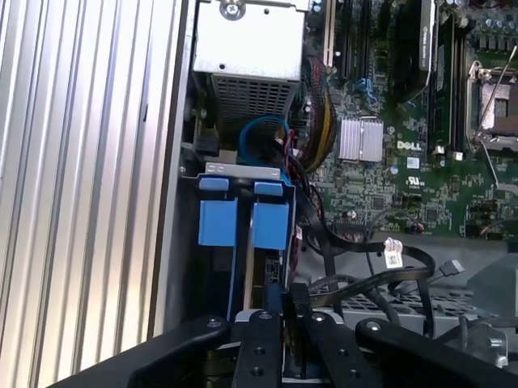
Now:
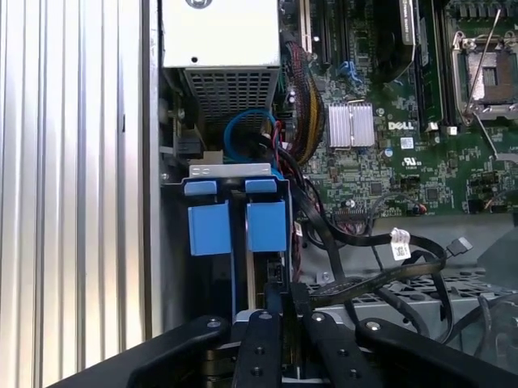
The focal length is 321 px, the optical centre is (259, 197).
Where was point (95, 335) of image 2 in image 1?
[96, 309]
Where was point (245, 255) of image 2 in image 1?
[247, 250]
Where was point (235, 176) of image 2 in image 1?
[247, 177]
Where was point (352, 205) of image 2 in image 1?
[353, 216]
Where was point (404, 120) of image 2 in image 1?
[412, 141]
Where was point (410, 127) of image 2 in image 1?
[418, 148]
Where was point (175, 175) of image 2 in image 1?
[191, 169]
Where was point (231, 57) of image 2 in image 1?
[255, 68]
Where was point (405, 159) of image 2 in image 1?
[410, 178]
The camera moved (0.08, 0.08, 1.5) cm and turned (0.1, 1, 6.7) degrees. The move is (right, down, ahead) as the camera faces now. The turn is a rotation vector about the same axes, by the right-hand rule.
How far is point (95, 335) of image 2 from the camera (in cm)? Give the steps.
Match in image 1: (96, 309)
Lens distortion: small
With the camera's turn undone = (96, 309) rotated by (-0.1, -1, -6.7) degrees = (103, 329)
Disparity in x = 103 - 95 = 8 px, too small to triangulate
Estimated depth ≈ 31.1 cm
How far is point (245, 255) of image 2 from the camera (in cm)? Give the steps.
Match in image 1: (247, 250)
Lens distortion: small
With the camera's turn undone = (247, 250) rotated by (-0.1, -1, -6.7) degrees = (248, 252)
Disparity in x = 248 - 245 = 3 px, too small to triangulate
Estimated depth ≈ 18.2 cm
